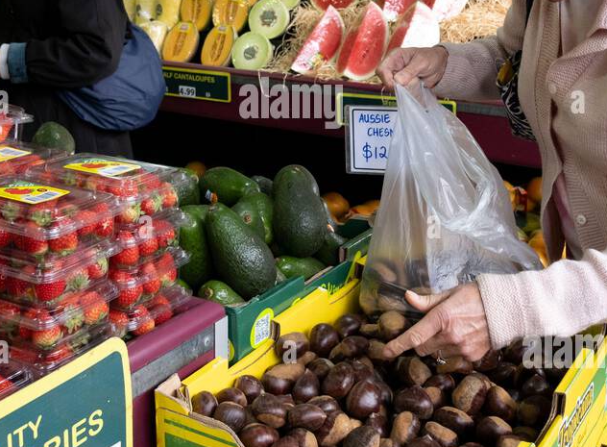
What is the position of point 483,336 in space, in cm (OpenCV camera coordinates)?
(27, 17, 140)

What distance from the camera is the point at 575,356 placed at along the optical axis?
1.74 m

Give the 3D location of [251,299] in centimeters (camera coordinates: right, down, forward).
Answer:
(-11, 15, 191)

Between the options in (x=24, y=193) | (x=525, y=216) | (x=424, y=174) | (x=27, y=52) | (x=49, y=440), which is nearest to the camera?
(x=49, y=440)

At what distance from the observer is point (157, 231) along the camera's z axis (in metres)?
1.68

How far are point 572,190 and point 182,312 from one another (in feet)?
2.47

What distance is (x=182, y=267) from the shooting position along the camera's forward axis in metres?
1.99

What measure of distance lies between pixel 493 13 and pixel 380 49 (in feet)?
1.66

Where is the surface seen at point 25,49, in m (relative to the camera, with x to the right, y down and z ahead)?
(-0.85, -0.53, 2.76)

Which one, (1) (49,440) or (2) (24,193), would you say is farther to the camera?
(2) (24,193)

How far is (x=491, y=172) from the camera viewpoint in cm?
203

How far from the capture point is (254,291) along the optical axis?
197 centimetres

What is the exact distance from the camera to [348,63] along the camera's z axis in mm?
3635

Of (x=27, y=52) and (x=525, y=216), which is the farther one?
(x=525, y=216)

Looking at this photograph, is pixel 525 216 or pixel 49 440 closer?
pixel 49 440

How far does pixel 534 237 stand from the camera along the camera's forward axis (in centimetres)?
307

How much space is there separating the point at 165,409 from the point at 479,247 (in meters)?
0.75

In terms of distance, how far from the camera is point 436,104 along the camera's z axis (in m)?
2.05

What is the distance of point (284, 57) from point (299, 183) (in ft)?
5.31

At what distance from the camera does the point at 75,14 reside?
8.87 feet

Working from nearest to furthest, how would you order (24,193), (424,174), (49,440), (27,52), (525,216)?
1. (49,440)
2. (24,193)
3. (424,174)
4. (27,52)
5. (525,216)

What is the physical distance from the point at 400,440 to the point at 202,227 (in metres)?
0.68

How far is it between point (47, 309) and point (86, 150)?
61.8 inches
